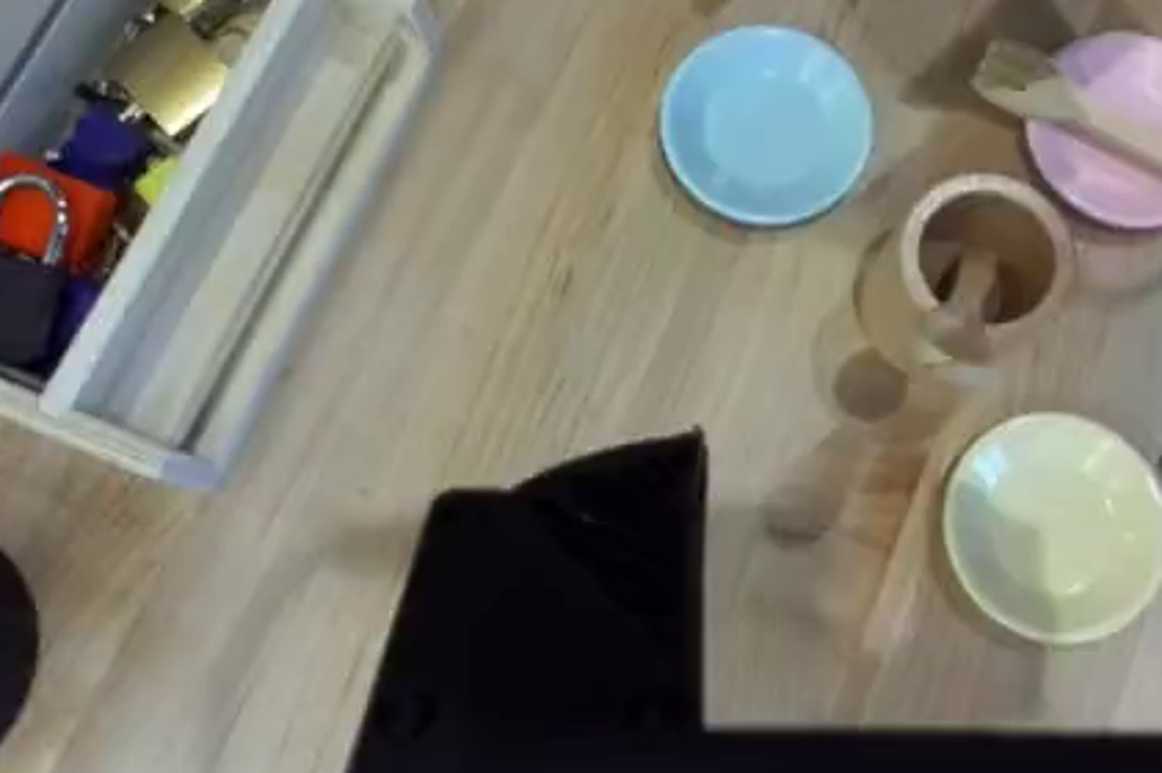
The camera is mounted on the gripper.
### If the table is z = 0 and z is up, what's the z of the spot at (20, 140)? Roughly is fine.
It's 0.03m up.

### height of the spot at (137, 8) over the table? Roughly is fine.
It's 0.02m up.

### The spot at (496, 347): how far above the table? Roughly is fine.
It's 0.00m up.

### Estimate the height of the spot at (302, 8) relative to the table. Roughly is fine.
It's 0.04m up.

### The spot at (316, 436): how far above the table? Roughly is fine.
Its height is 0.00m.

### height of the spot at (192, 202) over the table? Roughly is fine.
It's 0.04m up.

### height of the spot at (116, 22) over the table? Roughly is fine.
Its height is 0.02m.

